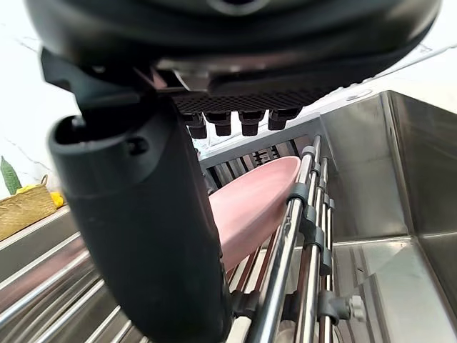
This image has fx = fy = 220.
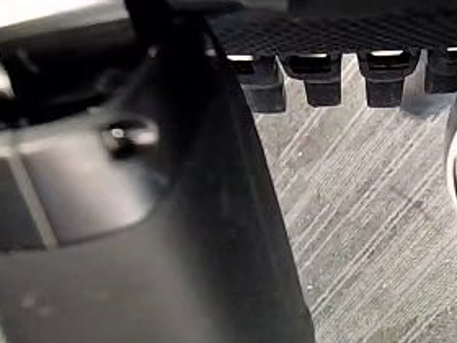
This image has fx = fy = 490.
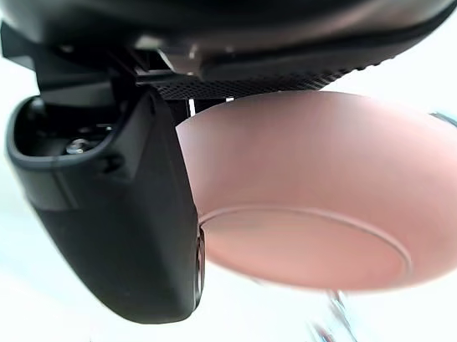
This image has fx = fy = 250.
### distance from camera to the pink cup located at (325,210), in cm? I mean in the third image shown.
8.3 cm.

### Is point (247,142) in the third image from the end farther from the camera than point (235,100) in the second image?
Yep.

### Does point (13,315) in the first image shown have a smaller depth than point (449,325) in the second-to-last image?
Yep.

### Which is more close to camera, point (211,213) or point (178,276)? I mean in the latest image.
Point (178,276).

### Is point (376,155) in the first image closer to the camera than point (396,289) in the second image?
Yep.

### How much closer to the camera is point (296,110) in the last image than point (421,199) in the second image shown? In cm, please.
47.7 cm.

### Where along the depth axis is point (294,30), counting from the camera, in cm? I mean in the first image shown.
4.2 cm.

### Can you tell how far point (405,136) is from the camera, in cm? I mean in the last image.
8.4 cm.

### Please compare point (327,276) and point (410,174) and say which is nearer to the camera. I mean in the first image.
Point (327,276).

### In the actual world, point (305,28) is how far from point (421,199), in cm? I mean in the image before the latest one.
53.7 cm.

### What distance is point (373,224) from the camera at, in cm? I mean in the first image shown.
34.6 cm.

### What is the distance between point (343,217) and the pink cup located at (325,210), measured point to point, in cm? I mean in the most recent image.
0.7 cm.

